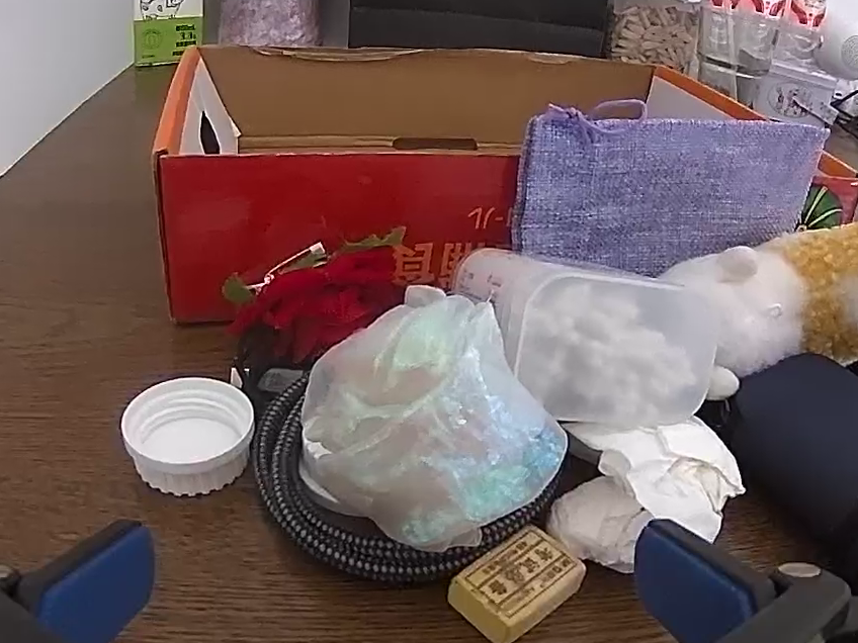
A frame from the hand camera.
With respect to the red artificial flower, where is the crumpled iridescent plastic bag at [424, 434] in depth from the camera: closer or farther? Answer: closer
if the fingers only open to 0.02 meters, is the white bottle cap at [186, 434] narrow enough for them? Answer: no
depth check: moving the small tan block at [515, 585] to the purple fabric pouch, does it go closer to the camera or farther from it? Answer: farther
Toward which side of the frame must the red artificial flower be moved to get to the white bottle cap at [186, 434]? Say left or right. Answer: left
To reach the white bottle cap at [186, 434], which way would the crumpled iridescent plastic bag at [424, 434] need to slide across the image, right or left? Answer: left
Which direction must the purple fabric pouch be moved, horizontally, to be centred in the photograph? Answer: left
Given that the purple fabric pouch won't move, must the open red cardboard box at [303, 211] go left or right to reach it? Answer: right
